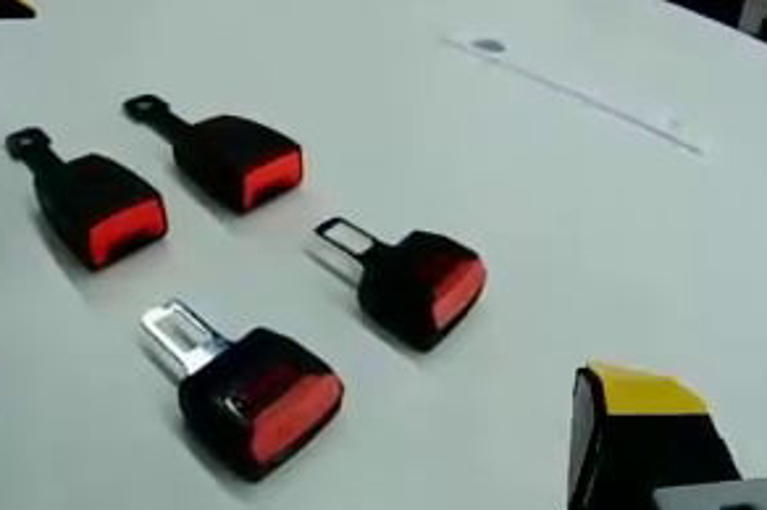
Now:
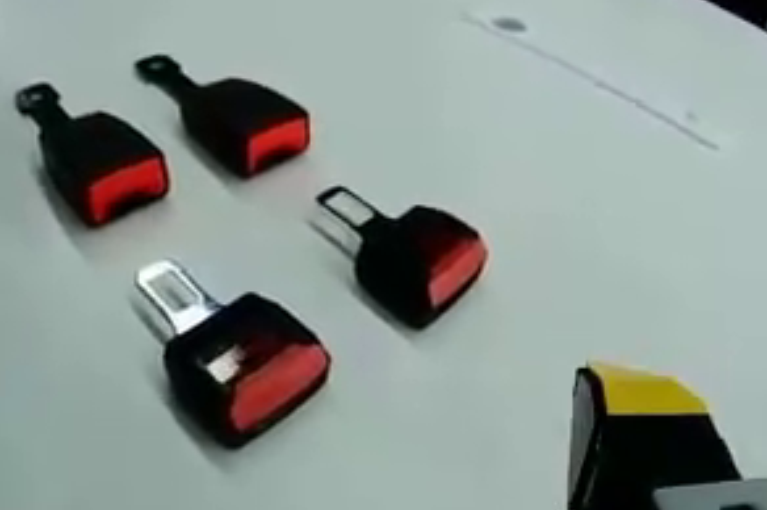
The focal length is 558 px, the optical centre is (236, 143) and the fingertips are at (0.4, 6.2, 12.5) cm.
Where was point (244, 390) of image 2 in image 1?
[262, 424]
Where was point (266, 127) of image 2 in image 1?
[260, 162]
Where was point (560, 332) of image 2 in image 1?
[560, 344]
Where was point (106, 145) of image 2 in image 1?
[101, 187]
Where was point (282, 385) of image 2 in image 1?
[298, 416]
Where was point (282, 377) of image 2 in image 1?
[298, 408]
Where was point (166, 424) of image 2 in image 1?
[184, 462]
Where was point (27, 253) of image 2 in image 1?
[28, 299]
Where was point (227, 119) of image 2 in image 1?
[220, 156]
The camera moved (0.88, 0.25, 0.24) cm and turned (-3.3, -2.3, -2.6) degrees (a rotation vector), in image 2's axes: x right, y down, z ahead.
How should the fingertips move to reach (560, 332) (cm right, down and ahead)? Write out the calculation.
Same point in image 1: (560, 344)
Lens distortion: too large to triangulate
Depth by eye ≈ 23.4 cm
Right of the camera ≈ 16.3 cm
Down from the camera ≈ 9.5 cm
Offset = (right, down, depth) - fingertips = (16.3, 9.5, 23.4) - (0.4, 6.2, 12.5) = (15.9, 3.3, 10.9) cm
Between the fingers? no
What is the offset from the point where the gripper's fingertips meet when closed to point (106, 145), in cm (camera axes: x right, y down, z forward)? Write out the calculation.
Same point in image 1: (101, 187)
Lens distortion: too large to triangulate
Depth by eye ≈ 30.0 cm
Right of the camera = (x - centre x) · depth / focal length = (106 - 236) · 30.0 / 558 = -7.0 cm
Down from the camera = (y - centre y) · depth / focal length = (145 - 143) · 30.0 / 558 = 0.1 cm
Offset = (right, down, depth) - fingertips = (-7.0, 0.1, 30.0) - (0.4, 6.2, 12.5) = (-7.4, -6.1, 17.5) cm
Between the fingers? no
